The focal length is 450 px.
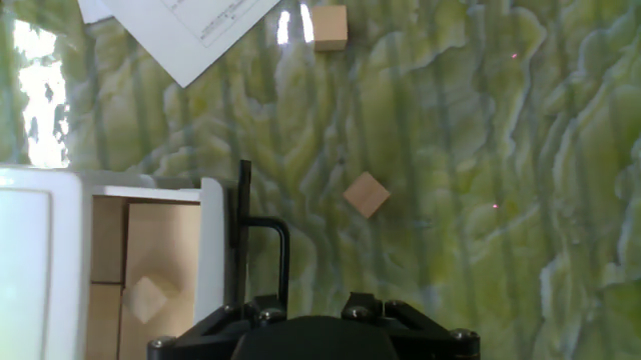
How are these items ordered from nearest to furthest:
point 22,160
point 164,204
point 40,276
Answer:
point 40,276 → point 164,204 → point 22,160

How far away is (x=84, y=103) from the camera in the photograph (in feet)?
1.37

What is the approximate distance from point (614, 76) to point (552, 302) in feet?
0.72

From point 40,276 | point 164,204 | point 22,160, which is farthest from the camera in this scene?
point 22,160

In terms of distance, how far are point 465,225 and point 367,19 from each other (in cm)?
21.4

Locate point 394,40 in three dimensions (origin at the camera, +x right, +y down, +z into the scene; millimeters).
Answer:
(66, -127, 425)

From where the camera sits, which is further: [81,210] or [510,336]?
[510,336]

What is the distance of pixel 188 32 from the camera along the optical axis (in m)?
0.42

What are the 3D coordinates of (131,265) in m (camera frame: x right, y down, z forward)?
(-0.111, 0.052, 0.264)

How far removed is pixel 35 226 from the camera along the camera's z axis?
217 mm

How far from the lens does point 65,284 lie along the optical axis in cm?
21.9

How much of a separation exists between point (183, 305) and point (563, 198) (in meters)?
0.35

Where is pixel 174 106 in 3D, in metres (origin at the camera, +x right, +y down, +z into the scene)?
(-0.138, -0.064, 0.420)

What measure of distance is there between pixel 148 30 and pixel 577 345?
0.49 m

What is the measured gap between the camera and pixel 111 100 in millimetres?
419

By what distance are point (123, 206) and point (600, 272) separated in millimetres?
414

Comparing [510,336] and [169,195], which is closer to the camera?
[169,195]

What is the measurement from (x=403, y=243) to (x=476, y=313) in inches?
3.68

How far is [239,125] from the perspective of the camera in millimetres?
421

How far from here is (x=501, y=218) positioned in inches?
16.68

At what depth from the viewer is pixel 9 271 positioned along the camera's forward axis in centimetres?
21.7

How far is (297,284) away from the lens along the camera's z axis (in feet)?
1.38
